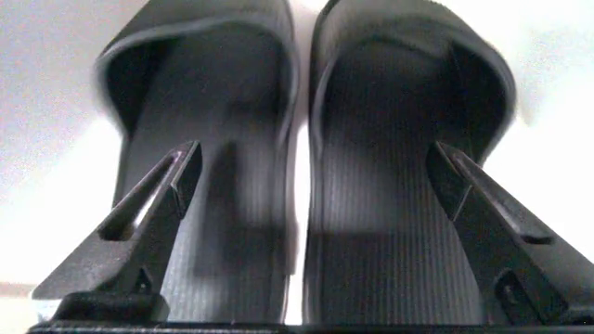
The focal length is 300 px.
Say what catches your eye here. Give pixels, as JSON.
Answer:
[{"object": "black slippers", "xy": [380, 186]}]

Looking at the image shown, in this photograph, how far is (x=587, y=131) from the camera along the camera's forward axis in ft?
0.609

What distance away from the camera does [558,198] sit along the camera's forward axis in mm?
197

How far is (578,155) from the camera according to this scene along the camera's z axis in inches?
7.48

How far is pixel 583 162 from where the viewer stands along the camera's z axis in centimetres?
18.8

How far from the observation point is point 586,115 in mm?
187

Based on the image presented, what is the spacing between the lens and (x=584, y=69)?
7.45 inches

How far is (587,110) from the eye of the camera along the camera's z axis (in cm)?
18.6
